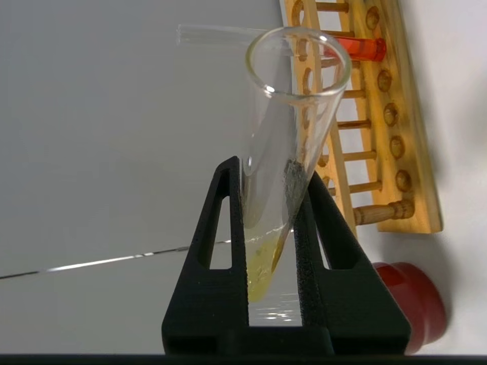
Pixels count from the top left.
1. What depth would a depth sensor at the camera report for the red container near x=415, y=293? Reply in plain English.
Around 10.4 inches.
